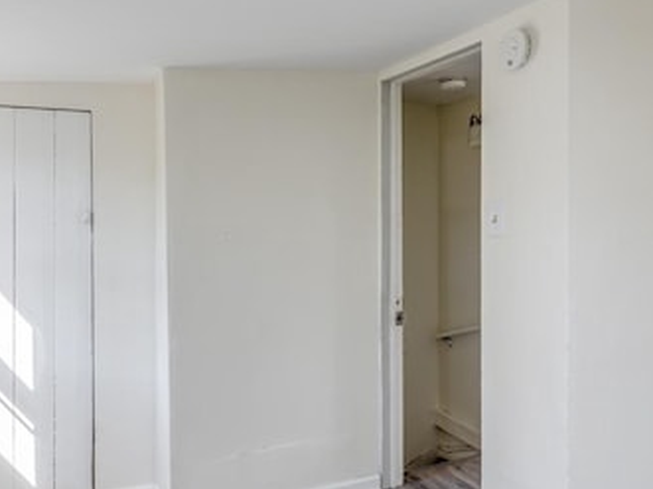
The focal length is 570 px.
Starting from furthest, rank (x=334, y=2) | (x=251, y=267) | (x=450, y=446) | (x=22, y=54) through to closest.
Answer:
(x=450, y=446)
(x=251, y=267)
(x=22, y=54)
(x=334, y=2)

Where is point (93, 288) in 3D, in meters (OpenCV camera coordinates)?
(-1.21, 0.23, 2.96)

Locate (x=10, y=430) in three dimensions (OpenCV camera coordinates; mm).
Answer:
(-1571, 926, 2836)

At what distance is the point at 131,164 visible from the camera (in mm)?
2998

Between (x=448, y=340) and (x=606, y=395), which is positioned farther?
(x=448, y=340)

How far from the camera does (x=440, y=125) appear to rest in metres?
3.84

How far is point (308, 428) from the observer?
2.94m

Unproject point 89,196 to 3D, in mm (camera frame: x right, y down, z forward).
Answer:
(-1226, -252, 2941)

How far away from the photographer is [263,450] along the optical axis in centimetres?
284

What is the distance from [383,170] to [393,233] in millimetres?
344

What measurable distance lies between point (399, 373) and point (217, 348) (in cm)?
101

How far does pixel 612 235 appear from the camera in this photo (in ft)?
6.35

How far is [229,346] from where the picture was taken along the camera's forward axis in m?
2.79

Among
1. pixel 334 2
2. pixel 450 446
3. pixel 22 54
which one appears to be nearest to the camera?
pixel 334 2

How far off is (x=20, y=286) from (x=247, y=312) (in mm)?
1143

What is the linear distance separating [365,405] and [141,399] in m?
1.20

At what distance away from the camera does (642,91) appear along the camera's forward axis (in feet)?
6.49

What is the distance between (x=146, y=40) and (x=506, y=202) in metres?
1.54

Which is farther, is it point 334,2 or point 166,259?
point 166,259

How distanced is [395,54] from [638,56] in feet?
3.38

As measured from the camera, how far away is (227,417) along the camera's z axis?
2.78 metres

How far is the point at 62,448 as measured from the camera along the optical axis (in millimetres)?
2921

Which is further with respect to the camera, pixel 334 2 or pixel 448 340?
pixel 448 340
